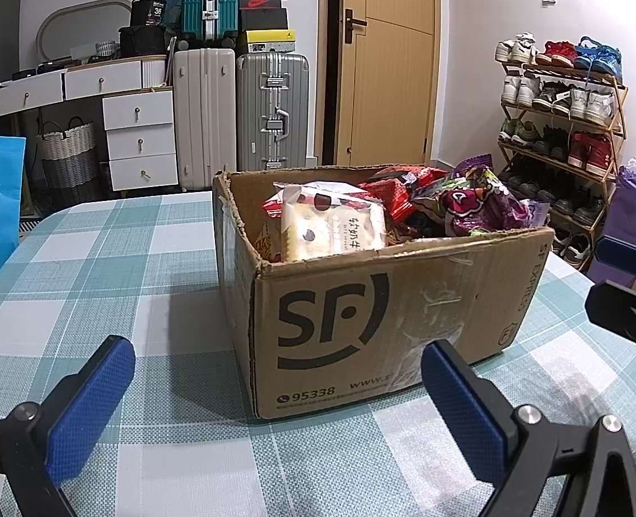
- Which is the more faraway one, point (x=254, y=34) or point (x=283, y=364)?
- Point (x=254, y=34)
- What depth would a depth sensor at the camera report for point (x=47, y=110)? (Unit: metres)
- 1.757 metres
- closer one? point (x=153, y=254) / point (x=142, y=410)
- Point (x=142, y=410)
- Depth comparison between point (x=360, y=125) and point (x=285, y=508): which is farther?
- Point (x=360, y=125)
